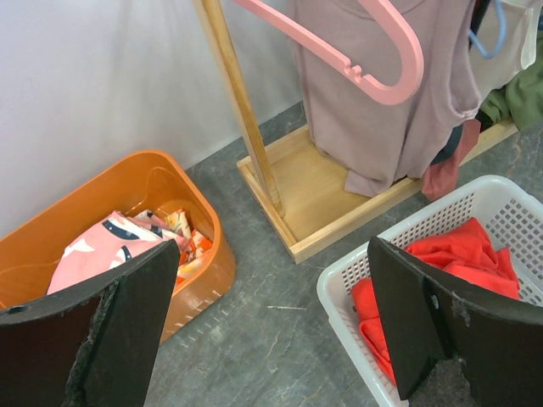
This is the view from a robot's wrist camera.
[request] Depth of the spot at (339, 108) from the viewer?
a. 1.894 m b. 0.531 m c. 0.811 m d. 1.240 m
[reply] b
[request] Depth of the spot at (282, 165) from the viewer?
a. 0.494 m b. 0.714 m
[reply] b
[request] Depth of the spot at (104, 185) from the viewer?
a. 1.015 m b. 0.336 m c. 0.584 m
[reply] c
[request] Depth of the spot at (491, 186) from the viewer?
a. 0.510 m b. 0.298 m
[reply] a
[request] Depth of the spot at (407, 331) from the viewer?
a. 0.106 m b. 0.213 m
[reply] a
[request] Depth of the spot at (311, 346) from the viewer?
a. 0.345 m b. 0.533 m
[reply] b
